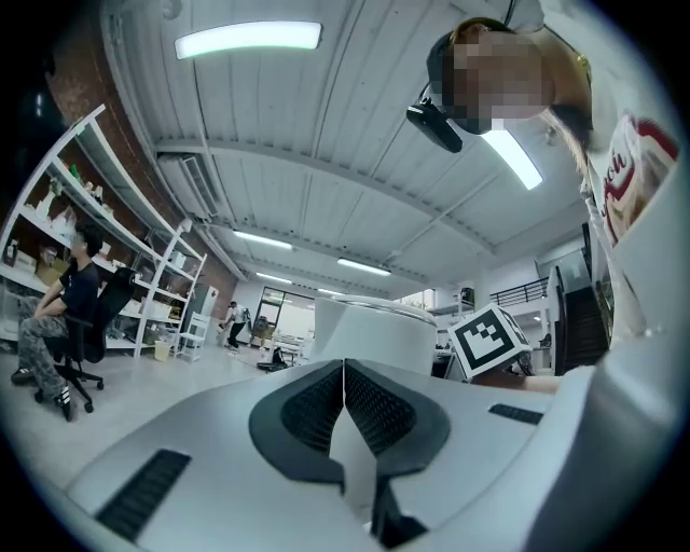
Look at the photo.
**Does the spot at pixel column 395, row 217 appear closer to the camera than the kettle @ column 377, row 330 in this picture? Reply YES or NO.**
NO

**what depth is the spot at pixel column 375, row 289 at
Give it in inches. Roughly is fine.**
roughly 218 in

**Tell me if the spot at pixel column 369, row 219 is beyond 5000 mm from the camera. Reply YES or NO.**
NO

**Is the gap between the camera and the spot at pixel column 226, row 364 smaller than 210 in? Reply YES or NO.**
YES

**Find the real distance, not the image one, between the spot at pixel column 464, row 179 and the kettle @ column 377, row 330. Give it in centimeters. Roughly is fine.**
roughly 239 cm

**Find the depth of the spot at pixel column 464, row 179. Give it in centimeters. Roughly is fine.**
roughly 157 cm

